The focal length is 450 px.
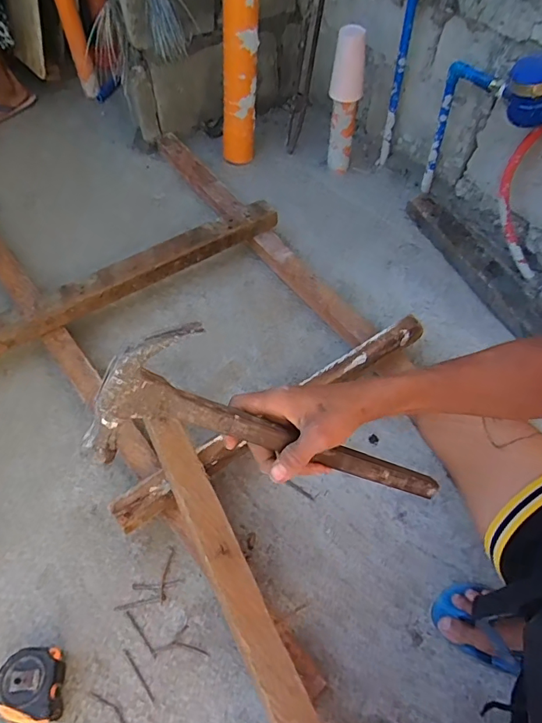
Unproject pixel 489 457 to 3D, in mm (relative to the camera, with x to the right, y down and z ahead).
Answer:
(274, 120, 562)

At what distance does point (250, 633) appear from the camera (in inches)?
21.56

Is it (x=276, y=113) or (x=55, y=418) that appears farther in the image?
(x=276, y=113)

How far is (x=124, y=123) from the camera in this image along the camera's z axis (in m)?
1.44

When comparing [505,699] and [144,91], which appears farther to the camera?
[144,91]

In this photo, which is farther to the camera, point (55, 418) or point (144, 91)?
point (144, 91)

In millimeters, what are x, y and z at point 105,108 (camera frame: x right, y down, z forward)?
(-537, -820, 1509)

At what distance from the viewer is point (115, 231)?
1215mm

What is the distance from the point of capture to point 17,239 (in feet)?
3.90

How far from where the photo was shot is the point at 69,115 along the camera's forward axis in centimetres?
153.5

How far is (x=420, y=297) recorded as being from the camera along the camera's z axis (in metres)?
1.01

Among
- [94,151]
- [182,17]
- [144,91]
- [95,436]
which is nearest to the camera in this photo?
[95,436]

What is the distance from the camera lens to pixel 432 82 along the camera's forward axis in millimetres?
1058

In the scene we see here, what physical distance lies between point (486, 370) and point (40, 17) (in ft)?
5.64

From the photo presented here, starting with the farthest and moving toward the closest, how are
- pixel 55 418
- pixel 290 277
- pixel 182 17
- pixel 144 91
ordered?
1. pixel 144 91
2. pixel 182 17
3. pixel 290 277
4. pixel 55 418

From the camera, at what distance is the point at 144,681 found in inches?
24.09

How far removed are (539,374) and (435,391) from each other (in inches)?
3.55

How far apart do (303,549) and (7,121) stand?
64.72 inches

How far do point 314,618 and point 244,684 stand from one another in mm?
126

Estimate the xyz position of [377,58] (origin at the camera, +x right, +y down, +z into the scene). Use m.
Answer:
(0.259, -0.733, 1.120)

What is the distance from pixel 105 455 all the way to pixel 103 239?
98.8 centimetres

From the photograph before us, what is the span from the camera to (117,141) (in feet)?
4.63

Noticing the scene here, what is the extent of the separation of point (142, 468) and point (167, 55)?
1.04 metres
